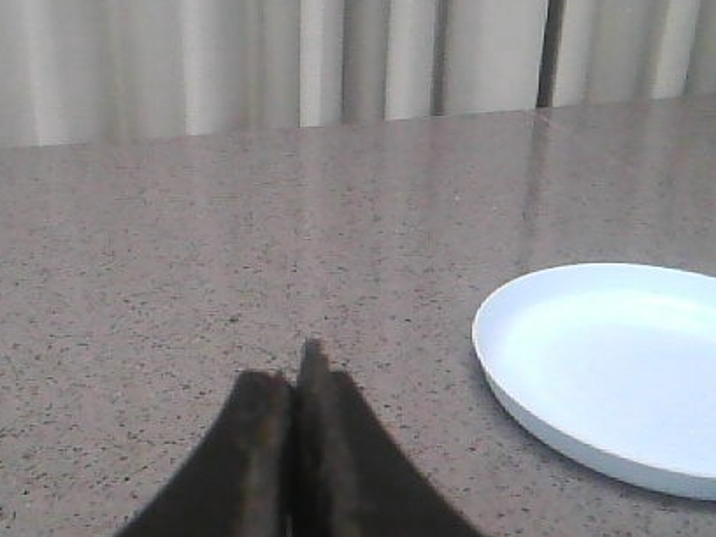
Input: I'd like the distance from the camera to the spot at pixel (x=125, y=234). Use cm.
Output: approximately 57.7 cm
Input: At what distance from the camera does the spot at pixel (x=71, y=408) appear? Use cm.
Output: approximately 40.3 cm
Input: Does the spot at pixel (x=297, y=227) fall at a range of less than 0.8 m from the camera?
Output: yes
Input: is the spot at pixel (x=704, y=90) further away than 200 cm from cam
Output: no
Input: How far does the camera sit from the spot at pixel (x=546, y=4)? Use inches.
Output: approximately 32.9 in
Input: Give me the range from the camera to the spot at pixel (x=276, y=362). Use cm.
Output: approximately 44.3 cm
